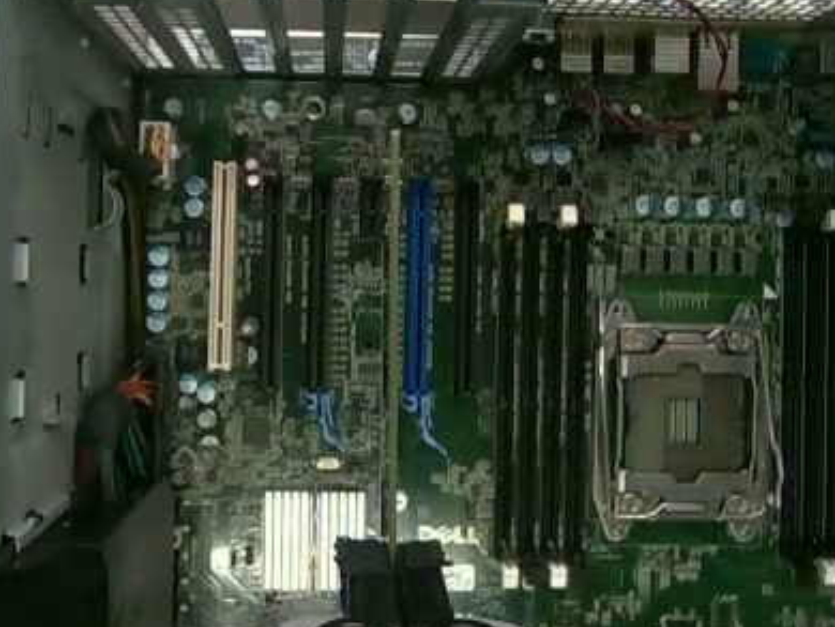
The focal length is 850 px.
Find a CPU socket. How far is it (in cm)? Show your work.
Location: (686, 446)
Opposite edges: (687, 326), (687, 521)
Apparent size = 521 - 326 = 195 px
Real size ≈ 8.3 cm
Depth = focal length · real size / apparent size = 850 · 8.3 / 195 = 36.2 cm
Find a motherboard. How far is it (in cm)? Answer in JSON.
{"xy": [538, 319], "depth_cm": 36.0}
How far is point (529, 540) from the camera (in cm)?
35.7
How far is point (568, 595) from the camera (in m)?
0.358
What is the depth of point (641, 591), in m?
0.360
